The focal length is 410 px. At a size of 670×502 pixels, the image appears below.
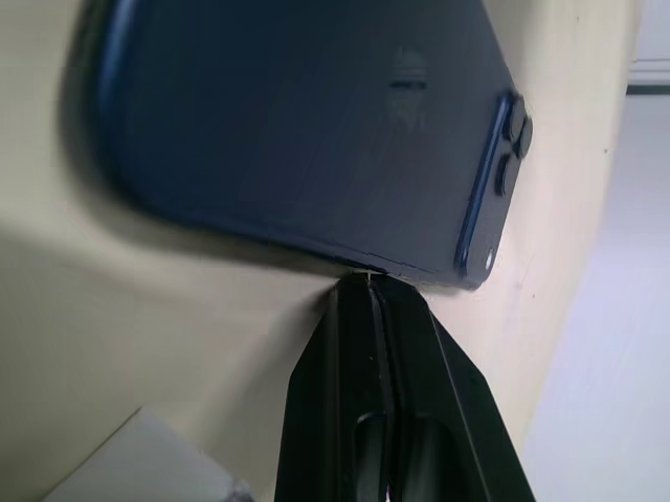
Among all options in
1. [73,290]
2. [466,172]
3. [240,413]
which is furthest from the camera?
[466,172]

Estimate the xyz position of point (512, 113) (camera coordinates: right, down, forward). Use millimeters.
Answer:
(65, -49, 145)

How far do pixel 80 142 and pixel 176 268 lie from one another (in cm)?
2.2

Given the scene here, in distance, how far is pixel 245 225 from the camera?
0.067 meters

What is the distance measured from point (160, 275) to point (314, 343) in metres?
0.028

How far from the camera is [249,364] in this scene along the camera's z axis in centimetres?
8.0

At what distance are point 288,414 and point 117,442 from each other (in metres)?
0.026

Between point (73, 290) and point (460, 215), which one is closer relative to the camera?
point (73, 290)

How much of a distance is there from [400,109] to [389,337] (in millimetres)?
47

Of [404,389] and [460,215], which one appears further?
[460,215]

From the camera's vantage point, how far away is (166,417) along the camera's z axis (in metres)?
0.069

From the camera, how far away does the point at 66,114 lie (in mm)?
50

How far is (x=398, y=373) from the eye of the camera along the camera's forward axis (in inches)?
2.43

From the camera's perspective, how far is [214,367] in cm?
7.3

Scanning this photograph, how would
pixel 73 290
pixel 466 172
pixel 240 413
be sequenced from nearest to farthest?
pixel 73 290 < pixel 240 413 < pixel 466 172

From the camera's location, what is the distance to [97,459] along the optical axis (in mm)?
61

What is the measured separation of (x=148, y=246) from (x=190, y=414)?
1.26 inches

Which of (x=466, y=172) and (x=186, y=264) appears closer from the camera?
(x=186, y=264)

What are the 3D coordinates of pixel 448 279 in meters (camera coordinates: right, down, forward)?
(0.040, 0.010, 0.137)

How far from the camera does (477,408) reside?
0.197 feet

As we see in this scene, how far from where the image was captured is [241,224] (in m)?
0.066

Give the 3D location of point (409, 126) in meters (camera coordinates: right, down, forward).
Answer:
(0.018, -0.027, 0.090)
